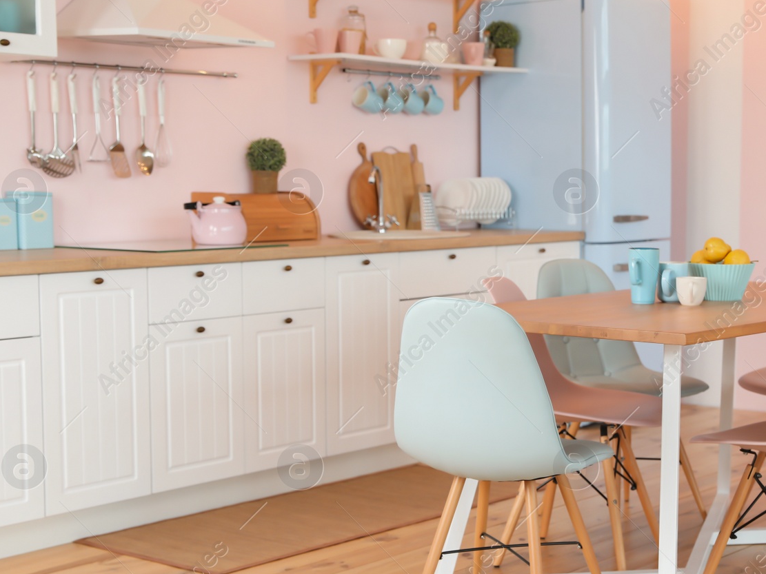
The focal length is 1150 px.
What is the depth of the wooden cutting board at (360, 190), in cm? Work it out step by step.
Endpoints: (358, 143), (369, 216)
Physical size ≈ 31.5 cm
Apparent size = √((369 − 358)² + (216 − 143)²) = 74 px
Depth = focal length × physical size / apparent size = 1150 × 31.5 / 74 = 489.5 cm
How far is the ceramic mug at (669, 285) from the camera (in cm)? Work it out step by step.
Endpoints: (672, 261), (672, 302)
Physical size ≈ 11.0 cm
Apparent size = 302 − 261 = 41 px
Depth = focal length × physical size / apparent size = 1150 × 11.0 / 41 = 308.5 cm
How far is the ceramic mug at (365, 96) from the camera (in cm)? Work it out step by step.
Endpoints: (367, 80), (367, 112)
Physical size ≈ 13.4 cm
Apparent size = 112 − 80 = 32 px
Depth = focal length × physical size / apparent size = 1150 × 13.4 / 32 = 481.6 cm
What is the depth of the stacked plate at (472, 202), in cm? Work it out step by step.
Endpoints: (434, 206), (511, 195)
Physical size ≈ 35.2 cm
Apparent size = √((511 − 434)² + (206 − 195)²) = 78 px
Depth = focal length × physical size / apparent size = 1150 × 35.2 / 78 = 519.0 cm
